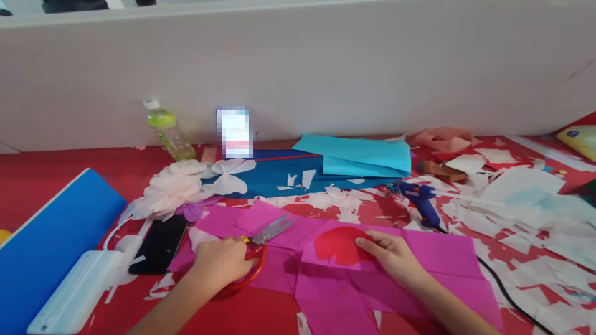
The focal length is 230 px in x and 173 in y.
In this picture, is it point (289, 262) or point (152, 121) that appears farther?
point (152, 121)

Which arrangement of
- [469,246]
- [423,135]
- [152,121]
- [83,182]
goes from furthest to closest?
[423,135] > [152,121] > [469,246] > [83,182]

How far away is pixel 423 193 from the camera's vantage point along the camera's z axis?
1.386 feet

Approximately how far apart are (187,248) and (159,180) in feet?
0.762

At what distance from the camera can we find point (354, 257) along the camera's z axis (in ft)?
1.106

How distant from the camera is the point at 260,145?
624 millimetres

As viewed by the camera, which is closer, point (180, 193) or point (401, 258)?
point (401, 258)

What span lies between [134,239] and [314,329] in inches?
14.61

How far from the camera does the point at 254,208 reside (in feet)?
1.547

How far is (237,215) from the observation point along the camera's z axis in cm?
45.3

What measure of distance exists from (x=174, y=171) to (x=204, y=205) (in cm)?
14.8

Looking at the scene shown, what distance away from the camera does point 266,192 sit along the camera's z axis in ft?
1.642

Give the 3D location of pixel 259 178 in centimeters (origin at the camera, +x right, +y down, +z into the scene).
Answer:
(-9.2, 3.6, 52.5)

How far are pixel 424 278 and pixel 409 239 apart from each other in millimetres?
128

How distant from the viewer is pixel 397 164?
0.555m

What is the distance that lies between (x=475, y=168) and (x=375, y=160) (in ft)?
0.734

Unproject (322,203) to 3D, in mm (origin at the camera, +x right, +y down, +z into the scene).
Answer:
(51, 103, 480)

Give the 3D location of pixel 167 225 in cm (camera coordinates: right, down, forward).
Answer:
(-34.6, 20.3, 55.1)

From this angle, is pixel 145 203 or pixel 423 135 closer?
pixel 145 203

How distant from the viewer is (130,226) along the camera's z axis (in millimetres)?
438

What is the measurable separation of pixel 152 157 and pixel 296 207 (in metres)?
0.489

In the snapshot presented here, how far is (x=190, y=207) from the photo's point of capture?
455 millimetres

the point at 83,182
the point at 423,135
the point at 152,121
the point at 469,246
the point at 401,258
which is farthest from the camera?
the point at 423,135
